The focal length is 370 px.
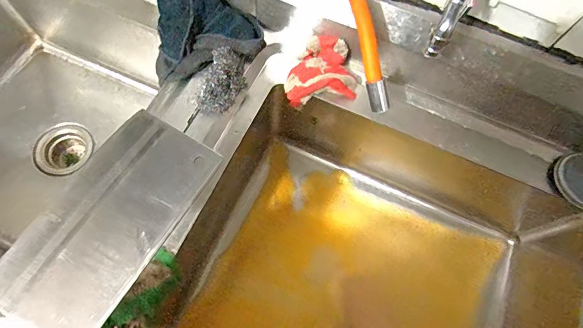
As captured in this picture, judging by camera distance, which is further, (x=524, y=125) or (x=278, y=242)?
(x=278, y=242)

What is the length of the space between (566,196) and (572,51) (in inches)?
8.19

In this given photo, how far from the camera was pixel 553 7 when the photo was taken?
43.1 centimetres

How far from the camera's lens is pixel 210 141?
1.735ft

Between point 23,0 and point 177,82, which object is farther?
point 23,0

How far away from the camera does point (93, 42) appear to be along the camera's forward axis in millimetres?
905

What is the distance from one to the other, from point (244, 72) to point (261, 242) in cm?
31.2

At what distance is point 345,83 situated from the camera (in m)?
0.542

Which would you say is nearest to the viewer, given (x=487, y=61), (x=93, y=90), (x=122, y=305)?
(x=122, y=305)

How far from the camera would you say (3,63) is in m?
0.797

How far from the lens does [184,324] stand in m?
0.608

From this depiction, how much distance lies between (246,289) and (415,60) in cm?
47.8

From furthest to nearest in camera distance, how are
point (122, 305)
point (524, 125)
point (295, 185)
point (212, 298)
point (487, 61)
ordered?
point (295, 185), point (212, 298), point (524, 125), point (487, 61), point (122, 305)

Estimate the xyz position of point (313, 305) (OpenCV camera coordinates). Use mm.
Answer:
(40, 258, 667)

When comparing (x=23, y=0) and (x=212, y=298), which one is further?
(x=23, y=0)

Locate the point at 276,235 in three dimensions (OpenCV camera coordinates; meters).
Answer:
(-0.029, 0.135, 0.698)

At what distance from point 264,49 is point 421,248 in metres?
0.461

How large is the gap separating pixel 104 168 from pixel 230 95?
10.02 inches

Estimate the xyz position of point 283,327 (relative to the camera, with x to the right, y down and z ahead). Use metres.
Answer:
(-0.014, 0.290, 0.650)

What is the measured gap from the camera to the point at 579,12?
420mm

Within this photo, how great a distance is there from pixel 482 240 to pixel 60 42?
3.364ft

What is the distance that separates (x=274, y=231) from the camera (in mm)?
697

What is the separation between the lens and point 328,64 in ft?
1.837
